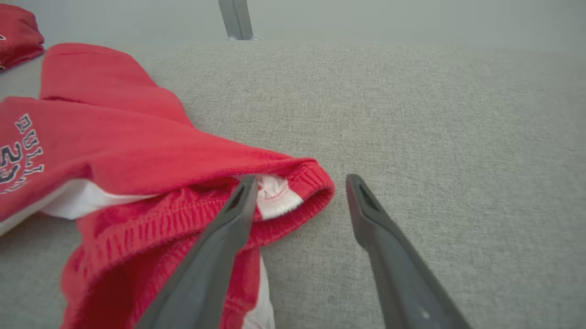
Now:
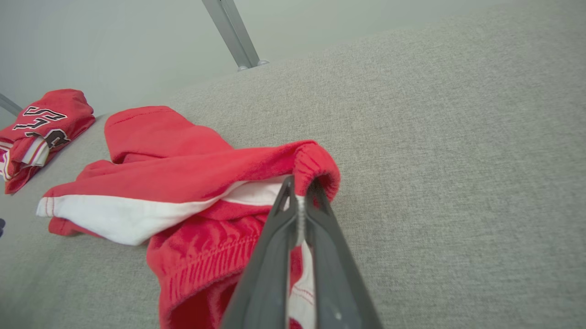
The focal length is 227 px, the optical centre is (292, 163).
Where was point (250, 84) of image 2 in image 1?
[235, 57]
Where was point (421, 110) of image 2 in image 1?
[417, 135]
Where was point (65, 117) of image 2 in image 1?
[3, 38]
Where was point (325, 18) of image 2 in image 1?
[331, 12]
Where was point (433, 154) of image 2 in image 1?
[423, 187]
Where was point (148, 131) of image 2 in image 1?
[94, 80]
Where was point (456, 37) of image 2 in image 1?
[463, 67]
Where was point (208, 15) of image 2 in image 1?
out of view
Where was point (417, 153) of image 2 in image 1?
[406, 182]
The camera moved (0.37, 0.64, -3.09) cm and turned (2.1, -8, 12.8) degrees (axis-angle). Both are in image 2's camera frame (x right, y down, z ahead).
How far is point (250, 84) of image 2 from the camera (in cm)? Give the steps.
In image 1: (235, 57)
Lens distortion: small
Corrected for the turn = (235, 57) rotated by (-2.1, 8, -12.8) degrees = (248, 81)
Disparity in y = 81 − 84 = -3 px, too small to triangulate
Depth ≈ 31.6 cm
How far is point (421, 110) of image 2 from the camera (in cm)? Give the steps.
In image 1: (417, 135)
Lens distortion: small
Corrected for the turn = (417, 135) rotated by (-2.1, 8, -12.8) degrees = (451, 108)
Disparity in x = 451 − 421 = 30 px
Pixels from centre = 451 − 292 = 159 px
Depth = (focal length × move right − pixels from centre × move ahead) ÷ disparity = (227 × 0.37 − 159 × (-3.09)) ÷ 30 = (83.99 − (-491.31)) ÷ 30 = 575.3 ÷ 30 = 19.2 cm
